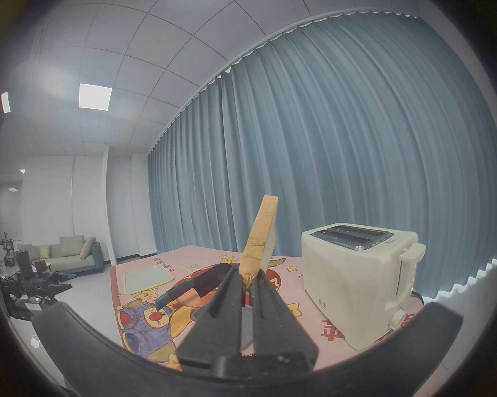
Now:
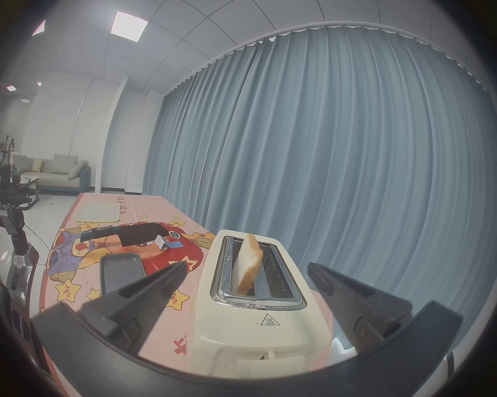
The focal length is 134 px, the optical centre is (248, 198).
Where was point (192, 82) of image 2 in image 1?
[170, 133]
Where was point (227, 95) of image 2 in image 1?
[211, 133]
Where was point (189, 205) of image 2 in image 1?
[214, 246]
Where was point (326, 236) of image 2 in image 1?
[354, 215]
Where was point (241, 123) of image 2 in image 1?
[235, 154]
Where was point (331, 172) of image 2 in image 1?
[333, 162]
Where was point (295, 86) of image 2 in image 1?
[269, 104]
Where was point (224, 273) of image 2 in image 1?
[344, 243]
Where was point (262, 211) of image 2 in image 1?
[289, 221]
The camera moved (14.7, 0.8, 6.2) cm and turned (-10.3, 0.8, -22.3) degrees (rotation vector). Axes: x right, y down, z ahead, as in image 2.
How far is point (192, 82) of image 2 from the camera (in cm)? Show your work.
In image 1: (170, 133)
Lens distortion: too large to triangulate
Depth ≈ 191.2 cm
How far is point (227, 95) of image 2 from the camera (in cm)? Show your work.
In image 1: (211, 133)
Lens distortion: too large to triangulate
Depth ≈ 128.8 cm
